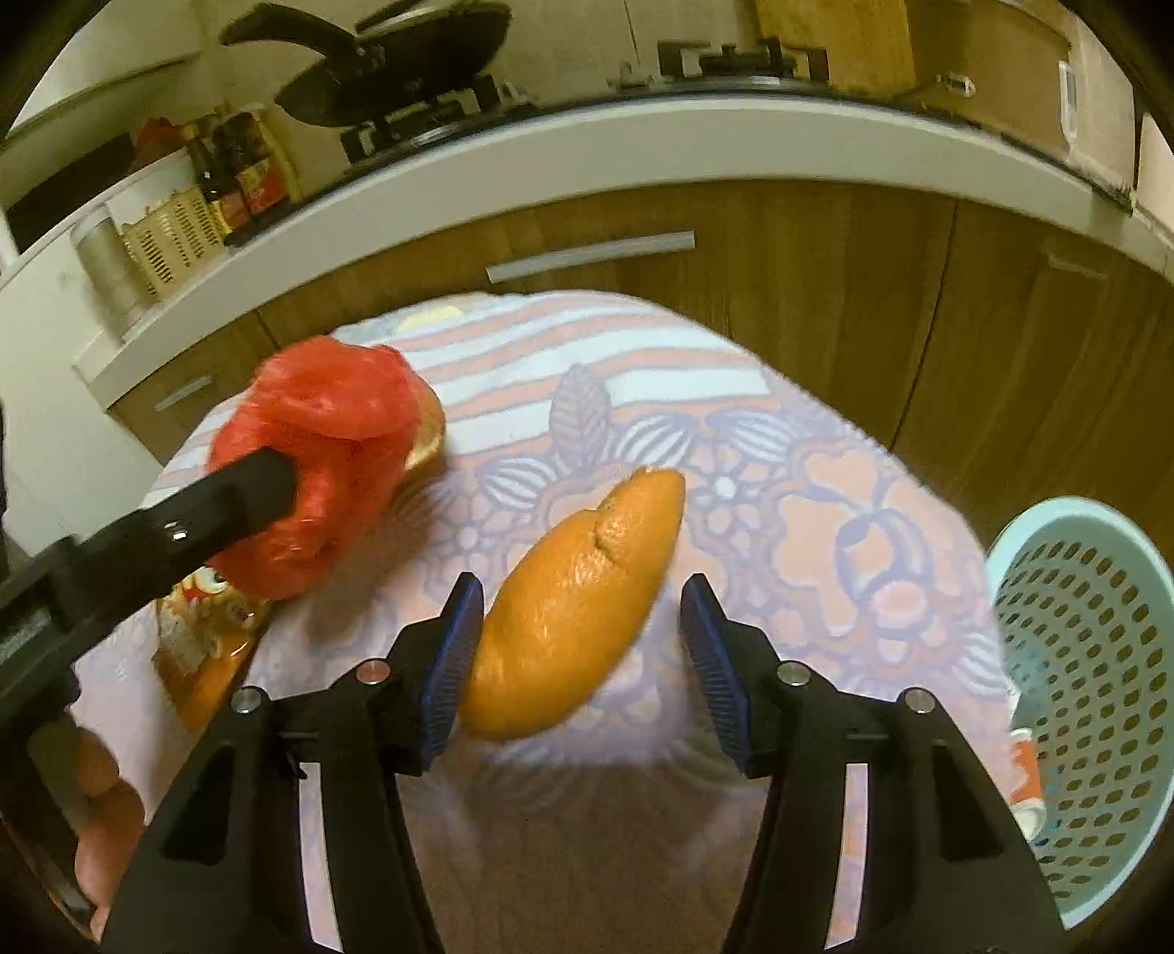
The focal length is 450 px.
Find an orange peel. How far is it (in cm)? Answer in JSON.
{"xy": [580, 610], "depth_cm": 11.2}
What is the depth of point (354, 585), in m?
0.165
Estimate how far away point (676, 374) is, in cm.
19.2
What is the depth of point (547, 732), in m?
0.118
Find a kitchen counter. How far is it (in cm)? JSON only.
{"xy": [588, 147], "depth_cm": 21.7}
